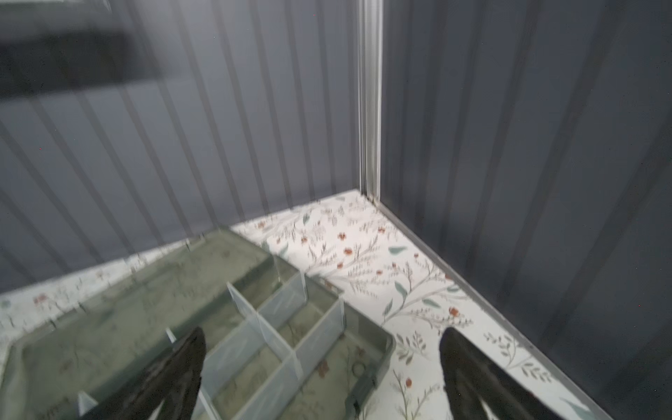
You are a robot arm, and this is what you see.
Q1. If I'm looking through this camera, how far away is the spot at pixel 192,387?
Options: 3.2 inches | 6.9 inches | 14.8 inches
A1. 3.2 inches

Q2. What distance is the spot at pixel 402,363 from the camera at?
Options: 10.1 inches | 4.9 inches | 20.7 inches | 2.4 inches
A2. 10.1 inches

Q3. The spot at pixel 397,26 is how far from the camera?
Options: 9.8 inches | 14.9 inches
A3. 14.9 inches

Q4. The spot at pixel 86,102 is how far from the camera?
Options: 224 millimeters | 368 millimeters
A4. 368 millimeters

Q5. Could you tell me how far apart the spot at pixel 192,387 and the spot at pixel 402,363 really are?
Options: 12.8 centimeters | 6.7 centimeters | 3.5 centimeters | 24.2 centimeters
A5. 24.2 centimeters

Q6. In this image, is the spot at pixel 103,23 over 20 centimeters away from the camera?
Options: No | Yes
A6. Yes

